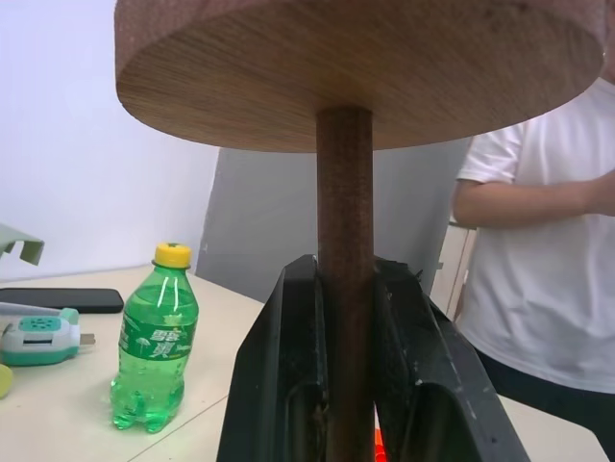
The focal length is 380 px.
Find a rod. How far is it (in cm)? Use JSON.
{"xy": [344, 193], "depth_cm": 8.1}
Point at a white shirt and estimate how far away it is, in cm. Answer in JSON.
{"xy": [539, 270], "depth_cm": 69.4}
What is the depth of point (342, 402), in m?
0.079
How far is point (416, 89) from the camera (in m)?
0.072
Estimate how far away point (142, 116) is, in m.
0.094
